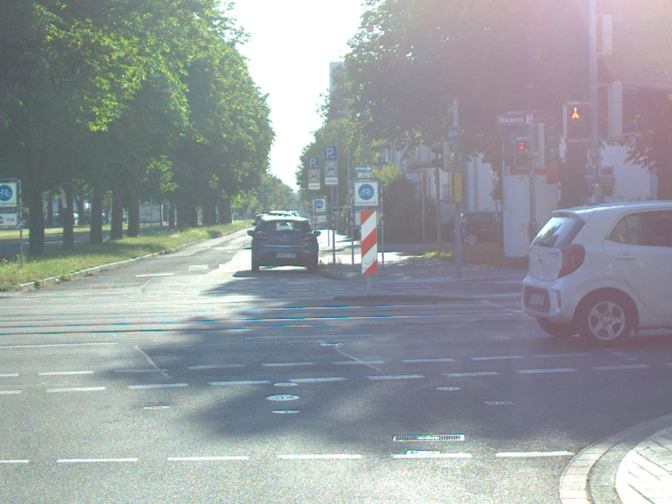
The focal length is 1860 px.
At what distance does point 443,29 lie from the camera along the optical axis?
47.6 m

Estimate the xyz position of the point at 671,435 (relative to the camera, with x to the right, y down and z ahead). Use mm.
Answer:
(2289, 1244, 12675)

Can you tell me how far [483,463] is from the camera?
37.8ft

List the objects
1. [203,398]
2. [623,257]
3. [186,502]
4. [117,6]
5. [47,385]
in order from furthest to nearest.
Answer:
[117,6]
[623,257]
[47,385]
[203,398]
[186,502]

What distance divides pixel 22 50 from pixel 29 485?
33.4 meters

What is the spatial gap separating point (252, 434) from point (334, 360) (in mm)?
5148

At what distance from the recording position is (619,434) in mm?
12814

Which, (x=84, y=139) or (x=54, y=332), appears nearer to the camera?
(x=54, y=332)

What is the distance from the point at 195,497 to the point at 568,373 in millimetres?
6981

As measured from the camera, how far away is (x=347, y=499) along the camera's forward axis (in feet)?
33.2

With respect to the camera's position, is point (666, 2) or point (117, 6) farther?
point (117, 6)

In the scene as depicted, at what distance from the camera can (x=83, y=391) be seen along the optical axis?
619 inches

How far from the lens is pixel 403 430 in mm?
13141

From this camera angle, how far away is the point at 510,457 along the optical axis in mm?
11669

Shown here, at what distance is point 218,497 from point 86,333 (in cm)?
1171

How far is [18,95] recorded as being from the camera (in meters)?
45.7

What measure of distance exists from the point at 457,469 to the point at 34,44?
3203 centimetres

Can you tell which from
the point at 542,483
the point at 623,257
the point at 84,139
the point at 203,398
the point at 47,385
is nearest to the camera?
the point at 542,483

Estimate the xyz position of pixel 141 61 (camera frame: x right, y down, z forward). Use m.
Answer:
(-6.26, -6.07, 59.63)

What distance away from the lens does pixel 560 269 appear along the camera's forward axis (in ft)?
61.6

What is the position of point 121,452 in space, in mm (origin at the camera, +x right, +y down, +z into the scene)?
(-1404, 1300, 12115)

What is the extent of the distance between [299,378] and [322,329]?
5.23 metres

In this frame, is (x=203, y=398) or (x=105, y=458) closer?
(x=105, y=458)
